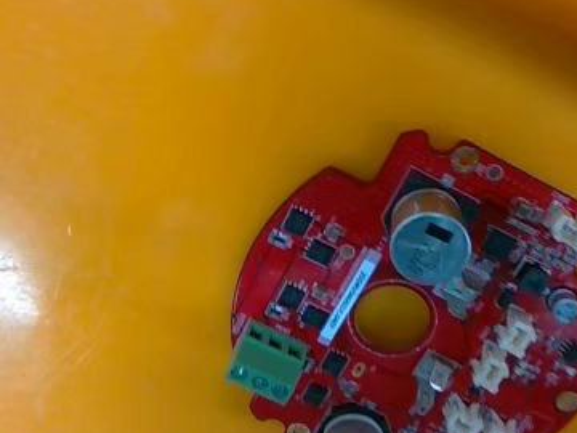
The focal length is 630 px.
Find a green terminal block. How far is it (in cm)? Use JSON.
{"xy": [268, 363], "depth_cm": 14.3}
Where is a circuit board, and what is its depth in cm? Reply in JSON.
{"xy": [512, 339], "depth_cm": 14.2}
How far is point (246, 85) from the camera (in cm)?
12.9
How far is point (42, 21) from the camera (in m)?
0.119
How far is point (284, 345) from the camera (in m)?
0.149
